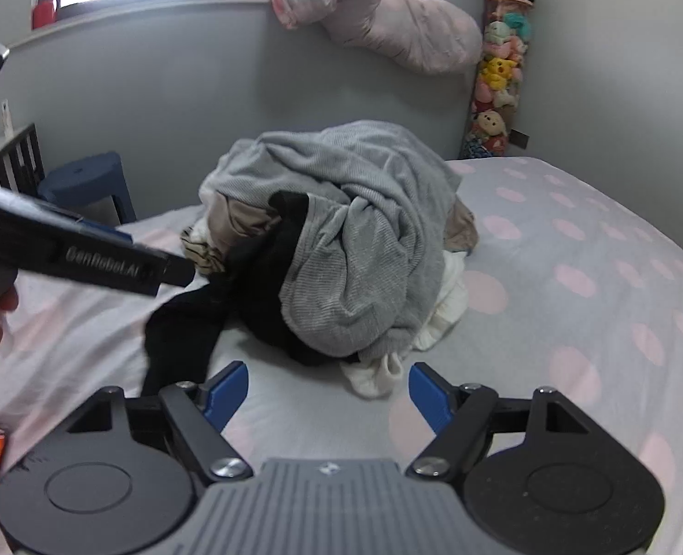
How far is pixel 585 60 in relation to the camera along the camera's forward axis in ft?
3.911

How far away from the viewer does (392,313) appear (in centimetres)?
26.1

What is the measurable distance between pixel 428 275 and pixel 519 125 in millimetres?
1971

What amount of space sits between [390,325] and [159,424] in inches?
8.15

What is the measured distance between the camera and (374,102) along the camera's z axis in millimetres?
1452

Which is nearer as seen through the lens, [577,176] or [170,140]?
[170,140]

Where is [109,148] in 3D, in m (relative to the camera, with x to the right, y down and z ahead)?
(-0.814, -0.463, 0.953)

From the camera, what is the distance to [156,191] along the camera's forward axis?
1.169m

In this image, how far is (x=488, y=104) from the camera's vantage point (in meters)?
1.673

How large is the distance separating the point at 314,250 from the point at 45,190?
0.907m

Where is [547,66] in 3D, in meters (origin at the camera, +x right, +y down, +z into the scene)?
(1.169, -1.189, 1.399)

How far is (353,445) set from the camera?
0.819 feet

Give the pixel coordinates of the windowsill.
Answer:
(152, 5)

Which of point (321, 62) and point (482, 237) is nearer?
point (482, 237)

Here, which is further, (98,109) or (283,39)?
(283,39)

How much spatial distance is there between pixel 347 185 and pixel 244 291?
0.136 m

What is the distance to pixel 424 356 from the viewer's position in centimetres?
32.5

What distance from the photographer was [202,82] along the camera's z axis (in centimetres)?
101.1
